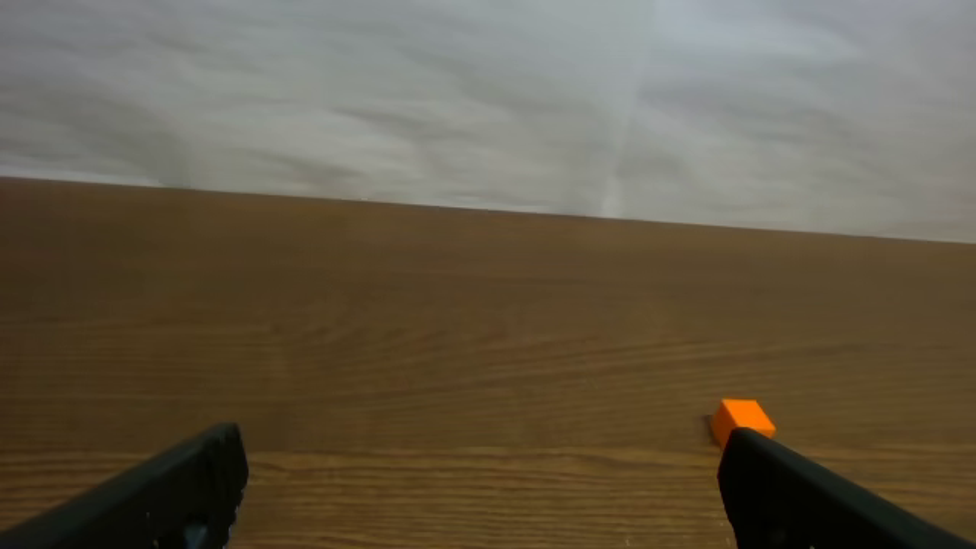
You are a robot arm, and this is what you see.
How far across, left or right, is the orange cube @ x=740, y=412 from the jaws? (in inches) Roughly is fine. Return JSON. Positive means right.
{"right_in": 6}

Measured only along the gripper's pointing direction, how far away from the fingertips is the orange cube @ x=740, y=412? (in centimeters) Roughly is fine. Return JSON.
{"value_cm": 19}

